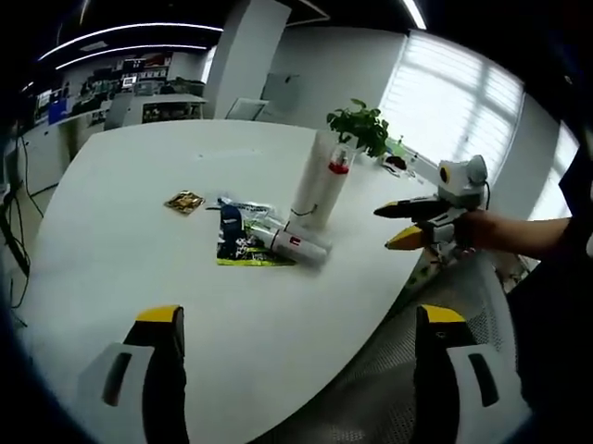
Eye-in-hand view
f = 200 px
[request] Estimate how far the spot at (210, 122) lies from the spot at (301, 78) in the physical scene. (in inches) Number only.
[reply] 105.9
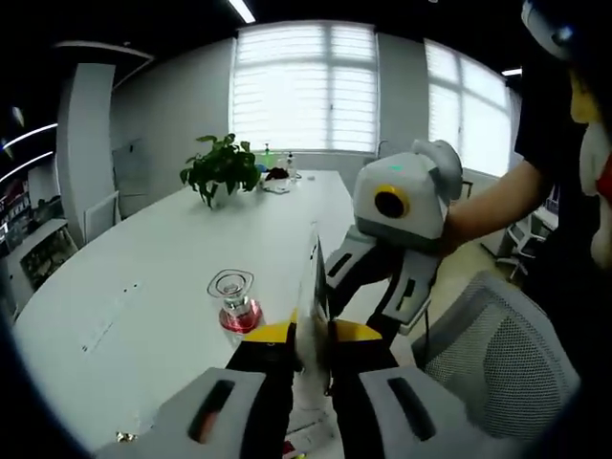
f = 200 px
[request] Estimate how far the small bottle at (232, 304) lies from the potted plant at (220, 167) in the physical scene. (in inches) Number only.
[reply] 28.7
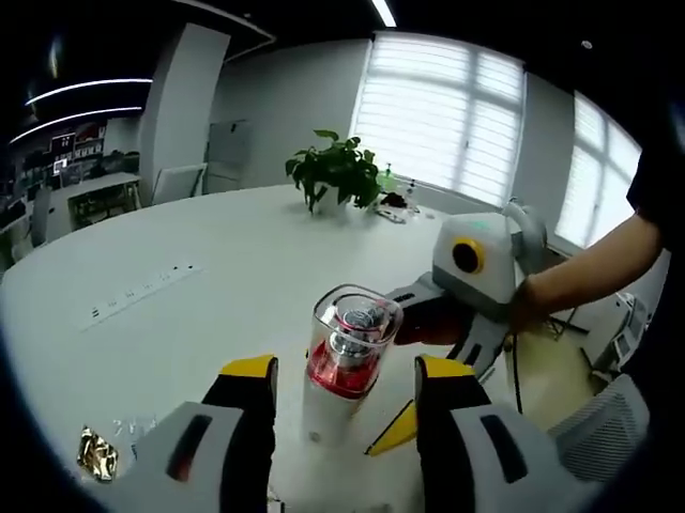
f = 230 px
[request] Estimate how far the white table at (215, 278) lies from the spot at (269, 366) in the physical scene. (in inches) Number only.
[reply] 13.8
